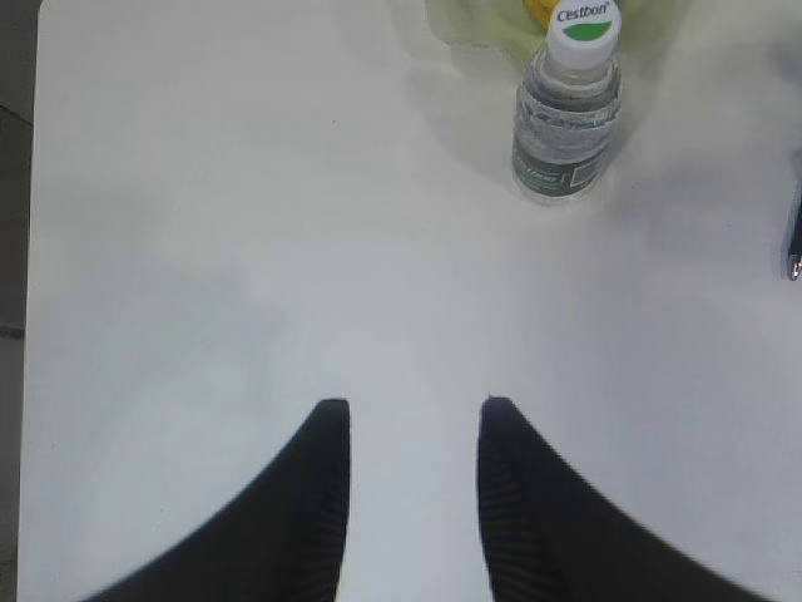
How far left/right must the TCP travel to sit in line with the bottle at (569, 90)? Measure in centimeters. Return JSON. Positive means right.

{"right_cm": 8.1}

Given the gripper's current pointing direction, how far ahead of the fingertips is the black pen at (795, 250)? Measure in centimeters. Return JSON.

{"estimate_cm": 28.4}

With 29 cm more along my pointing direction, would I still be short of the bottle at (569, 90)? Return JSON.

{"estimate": false}

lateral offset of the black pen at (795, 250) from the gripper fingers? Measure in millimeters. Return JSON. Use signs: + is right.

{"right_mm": 251}

